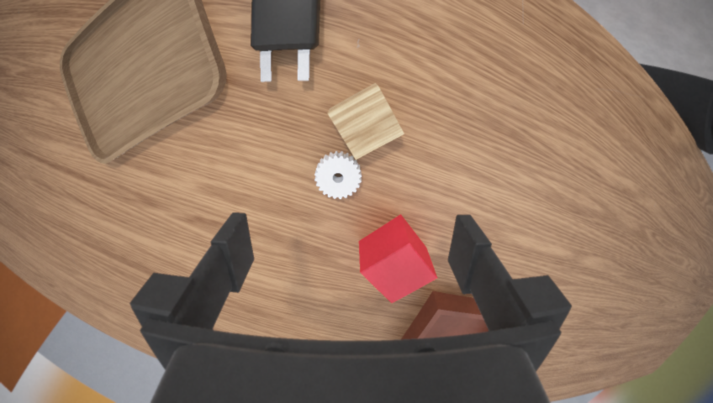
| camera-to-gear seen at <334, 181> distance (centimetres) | 18.5 |
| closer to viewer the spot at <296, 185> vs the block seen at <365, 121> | block seen at <365, 121> |
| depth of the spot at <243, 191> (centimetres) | 19.7 |
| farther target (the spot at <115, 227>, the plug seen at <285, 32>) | spot at <115, 227> |
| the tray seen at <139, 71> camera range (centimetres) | 15.1 |
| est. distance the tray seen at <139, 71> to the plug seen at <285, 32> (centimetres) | 11.2 |
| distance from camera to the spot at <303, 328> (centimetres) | 26.3 |
